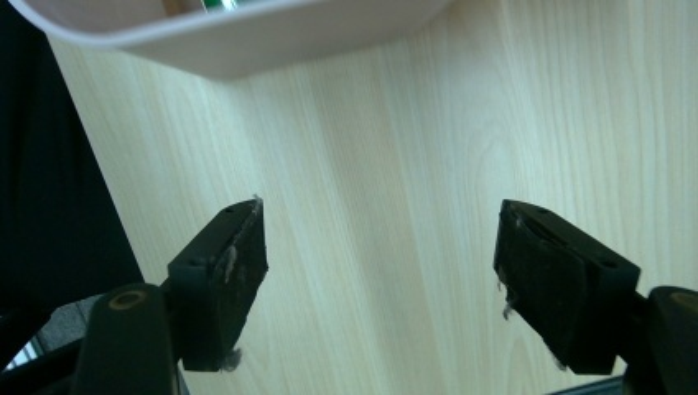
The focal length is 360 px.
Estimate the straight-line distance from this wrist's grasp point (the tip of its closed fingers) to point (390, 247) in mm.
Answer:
148

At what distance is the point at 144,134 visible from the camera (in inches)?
9.01

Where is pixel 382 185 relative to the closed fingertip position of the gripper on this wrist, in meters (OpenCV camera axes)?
(0.015, -0.015, 0.134)

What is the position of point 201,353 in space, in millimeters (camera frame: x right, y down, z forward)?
(-28, 30, 69)

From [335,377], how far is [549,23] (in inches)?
11.51

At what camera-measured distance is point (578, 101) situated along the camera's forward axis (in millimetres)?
242

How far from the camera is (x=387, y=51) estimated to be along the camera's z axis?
0.227 metres

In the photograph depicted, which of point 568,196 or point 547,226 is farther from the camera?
point 568,196

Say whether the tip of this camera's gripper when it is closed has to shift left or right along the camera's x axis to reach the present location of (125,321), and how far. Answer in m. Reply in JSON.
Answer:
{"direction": "left", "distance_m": 0.045}

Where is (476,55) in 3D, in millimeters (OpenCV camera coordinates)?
(83, -92, 231)

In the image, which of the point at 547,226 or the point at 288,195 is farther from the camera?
the point at 288,195

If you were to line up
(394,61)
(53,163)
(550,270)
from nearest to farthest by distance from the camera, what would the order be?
(550,270) < (394,61) < (53,163)

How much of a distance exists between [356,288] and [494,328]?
0.114 m

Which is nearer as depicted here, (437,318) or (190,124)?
(190,124)

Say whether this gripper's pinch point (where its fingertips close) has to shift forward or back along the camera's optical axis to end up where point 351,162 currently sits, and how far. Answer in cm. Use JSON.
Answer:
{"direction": "forward", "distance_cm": 12.9}

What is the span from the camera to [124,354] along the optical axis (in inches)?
2.03

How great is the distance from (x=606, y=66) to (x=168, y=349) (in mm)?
293

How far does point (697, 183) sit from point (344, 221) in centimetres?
25.9

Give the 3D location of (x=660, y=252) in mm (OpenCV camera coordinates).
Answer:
(238, 42, 271)

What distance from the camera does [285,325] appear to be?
0.264 m

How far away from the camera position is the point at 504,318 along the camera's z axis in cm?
27.4

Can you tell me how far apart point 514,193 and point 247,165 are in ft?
0.610

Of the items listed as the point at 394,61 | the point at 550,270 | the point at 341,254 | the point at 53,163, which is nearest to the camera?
the point at 550,270

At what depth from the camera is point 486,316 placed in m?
0.274

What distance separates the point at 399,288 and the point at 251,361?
124 mm

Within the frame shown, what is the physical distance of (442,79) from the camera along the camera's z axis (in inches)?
9.17

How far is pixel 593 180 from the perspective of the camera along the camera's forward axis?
255 mm
